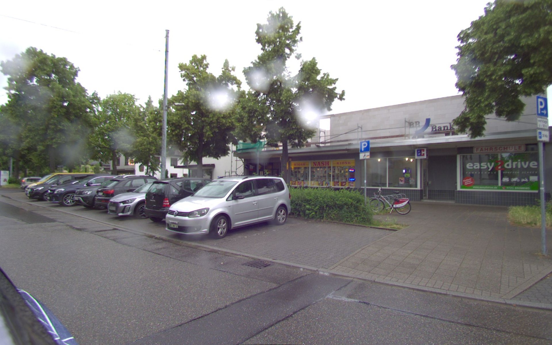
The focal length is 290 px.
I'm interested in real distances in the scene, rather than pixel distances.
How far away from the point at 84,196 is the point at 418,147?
18.8 meters

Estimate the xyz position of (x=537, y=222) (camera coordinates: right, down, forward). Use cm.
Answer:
(889, 166, 959)

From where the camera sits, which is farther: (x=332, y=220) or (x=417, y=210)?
(x=417, y=210)

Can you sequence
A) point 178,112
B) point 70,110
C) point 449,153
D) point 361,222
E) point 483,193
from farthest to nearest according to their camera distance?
point 70,110, point 178,112, point 449,153, point 483,193, point 361,222

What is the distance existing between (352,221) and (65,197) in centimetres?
1522

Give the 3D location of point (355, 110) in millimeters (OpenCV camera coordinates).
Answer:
(6148, -4346, 20951)

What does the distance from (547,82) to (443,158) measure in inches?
419

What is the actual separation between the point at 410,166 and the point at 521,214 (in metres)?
12.1

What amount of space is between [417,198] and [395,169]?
2.32m

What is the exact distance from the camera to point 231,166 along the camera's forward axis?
115ft

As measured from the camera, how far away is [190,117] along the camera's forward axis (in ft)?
66.9

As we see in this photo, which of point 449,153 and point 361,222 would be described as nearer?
point 361,222

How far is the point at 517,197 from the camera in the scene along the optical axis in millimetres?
15290

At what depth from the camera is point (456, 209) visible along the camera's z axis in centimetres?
1416

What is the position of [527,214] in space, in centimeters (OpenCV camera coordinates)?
(888, 145, 995)

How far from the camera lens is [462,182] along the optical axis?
672 inches

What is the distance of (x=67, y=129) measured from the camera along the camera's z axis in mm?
26590

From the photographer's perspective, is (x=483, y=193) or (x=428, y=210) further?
(x=483, y=193)

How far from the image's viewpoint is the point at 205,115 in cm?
2224

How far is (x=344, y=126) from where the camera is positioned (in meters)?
21.4

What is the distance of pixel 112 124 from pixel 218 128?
1633cm

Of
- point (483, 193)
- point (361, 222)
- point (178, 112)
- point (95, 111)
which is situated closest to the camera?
point (361, 222)

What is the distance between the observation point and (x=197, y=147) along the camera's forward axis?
24.2 metres
